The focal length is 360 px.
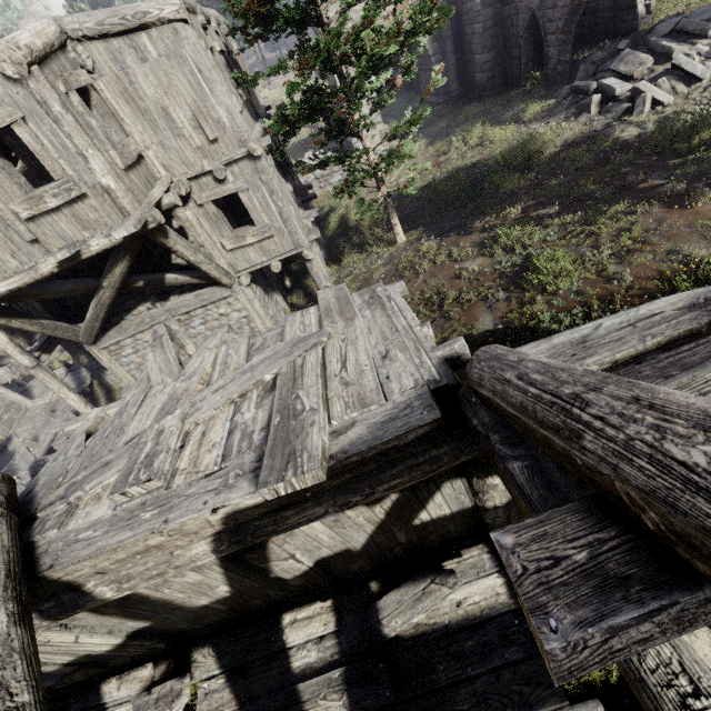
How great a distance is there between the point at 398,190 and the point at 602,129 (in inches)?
271

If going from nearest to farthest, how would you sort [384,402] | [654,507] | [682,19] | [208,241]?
[654,507], [384,402], [208,241], [682,19]

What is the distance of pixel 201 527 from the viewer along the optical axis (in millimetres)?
2922

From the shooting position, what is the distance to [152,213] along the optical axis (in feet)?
22.4

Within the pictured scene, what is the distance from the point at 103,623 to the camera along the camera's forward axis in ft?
12.7

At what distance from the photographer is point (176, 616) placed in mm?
4266

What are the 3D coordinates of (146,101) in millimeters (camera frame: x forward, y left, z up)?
(7719, 4547, 5512)

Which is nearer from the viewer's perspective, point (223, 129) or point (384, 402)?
point (384, 402)

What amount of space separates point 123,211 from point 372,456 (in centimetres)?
704

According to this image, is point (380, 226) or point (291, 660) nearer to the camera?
point (291, 660)

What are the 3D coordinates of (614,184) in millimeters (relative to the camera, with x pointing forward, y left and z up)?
(9586, -6995, 4598)

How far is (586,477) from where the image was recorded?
1.35 metres

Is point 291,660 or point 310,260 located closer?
point 291,660

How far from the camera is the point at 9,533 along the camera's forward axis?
2930 millimetres

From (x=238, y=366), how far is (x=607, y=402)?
12.8 feet

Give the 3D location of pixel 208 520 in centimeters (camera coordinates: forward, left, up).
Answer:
(288, 119, -134)

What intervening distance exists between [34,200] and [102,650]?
286 inches

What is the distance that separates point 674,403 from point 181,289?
11092 mm

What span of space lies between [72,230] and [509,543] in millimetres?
8843

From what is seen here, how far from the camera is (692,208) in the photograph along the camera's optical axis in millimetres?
7707

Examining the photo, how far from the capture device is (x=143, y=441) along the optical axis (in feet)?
11.7

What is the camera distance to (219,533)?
10.1ft

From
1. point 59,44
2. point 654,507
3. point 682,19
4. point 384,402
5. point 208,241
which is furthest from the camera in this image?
point 682,19
